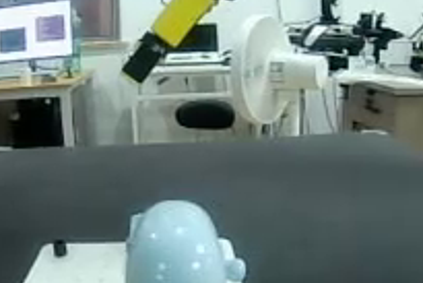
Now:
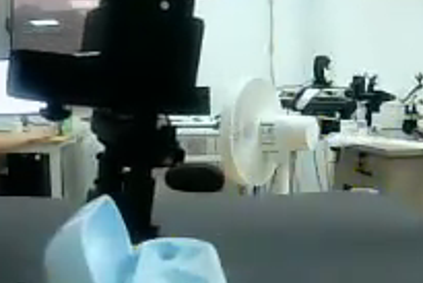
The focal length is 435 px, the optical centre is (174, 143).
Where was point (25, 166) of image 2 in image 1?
[36, 111]
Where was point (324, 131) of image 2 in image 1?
[333, 68]
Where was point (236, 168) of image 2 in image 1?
[247, 107]
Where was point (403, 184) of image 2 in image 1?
[410, 123]
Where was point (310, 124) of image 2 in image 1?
[319, 63]
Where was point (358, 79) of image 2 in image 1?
[365, 17]
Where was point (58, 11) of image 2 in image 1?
out of view
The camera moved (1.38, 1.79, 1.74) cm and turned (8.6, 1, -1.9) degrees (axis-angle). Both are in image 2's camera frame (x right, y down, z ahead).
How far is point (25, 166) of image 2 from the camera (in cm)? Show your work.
Same point in image 1: (36, 111)
Lens distortion: too large to triangulate
Estimated depth ≈ 220.2 cm
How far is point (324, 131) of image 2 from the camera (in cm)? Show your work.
Same point in image 1: (333, 68)
Lens distortion: too large to triangulate
Estimated depth ≈ 178.8 cm
